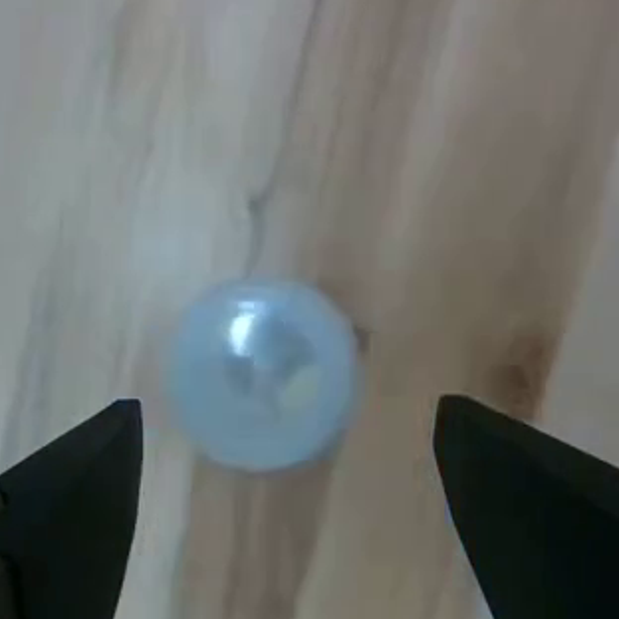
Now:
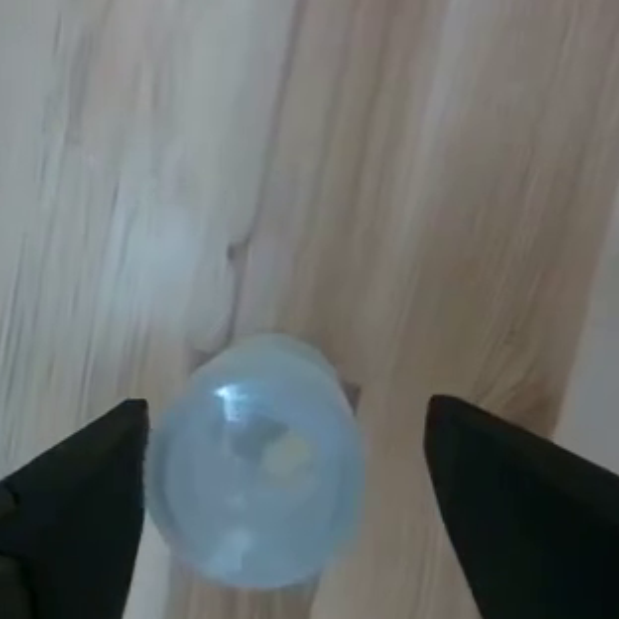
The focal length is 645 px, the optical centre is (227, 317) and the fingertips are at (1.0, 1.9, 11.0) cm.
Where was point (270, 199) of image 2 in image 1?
[290, 157]
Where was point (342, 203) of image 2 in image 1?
[356, 163]
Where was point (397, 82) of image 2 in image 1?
[410, 54]
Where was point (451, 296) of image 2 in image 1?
[456, 250]
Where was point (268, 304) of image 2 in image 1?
[287, 252]
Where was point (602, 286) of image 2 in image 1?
[599, 241]
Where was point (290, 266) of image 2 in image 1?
[307, 219]
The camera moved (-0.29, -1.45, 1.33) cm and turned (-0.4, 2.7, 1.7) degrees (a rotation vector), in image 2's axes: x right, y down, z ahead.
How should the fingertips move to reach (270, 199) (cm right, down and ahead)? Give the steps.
Same point in image 1: (290, 157)
Lens distortion: small
Without the rotation = (290, 157) rotated by (0.4, -2.7, -1.7) degrees = (255, 151)
Shift in y = 151 - 199 = -48 px
Pixels from centre = 151 - 317 = -166 px
Depth = (focal length * move down - pixels from centre * move ahead) / shift = (645 * (-1.45) - (-166) * 1.33) / (-48) = (-935.25 - (-220.78)) / (-48) = -714.47 / (-48) = 14.9 cm
Right of the camera = (x - centre x) * depth / focal length = (270 - 227) * 14.9 / 645 = 1.0 cm
Down from the camera = (y - centre y) * depth / focal length = (199 - 317) * 14.9 / 645 = -2.7 cm
Offset = (right, down, depth) - fingertips = (1.0, -2.7, 14.9) - (1.0, 1.9, 11.0) = (0.0, -4.6, 3.9) cm
Between the fingers? no
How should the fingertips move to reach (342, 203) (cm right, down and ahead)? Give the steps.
Same point in image 1: (356, 163)
Lens distortion: small
Without the rotation = (356, 163) rotated by (0.4, -2.7, -1.7) degrees = (320, 156)
Shift in y = 156 - 203 = -47 px
Pixels from centre = 156 - 317 = -161 px
Depth = (focal length * move down - pixels from centre * move ahead) / shift = (645 * (-1.45) - (-161) * 1.33) / (-47) = (-935.25 - (-214.13)) / (-47) = -721.12 / (-47) = 15.3 cm
Right of the camera = (x - centre x) * depth / focal length = (342 - 227) * 15.3 / 645 = 2.7 cm
Down from the camera = (y - centre y) * depth / focal length = (203 - 317) * 15.3 / 645 = -2.7 cm
Offset = (right, down, depth) - fingertips = (2.7, -2.7, 15.3) - (1.0, 1.9, 11.0) = (1.7, -4.6, 4.3) cm
Between the fingers? no
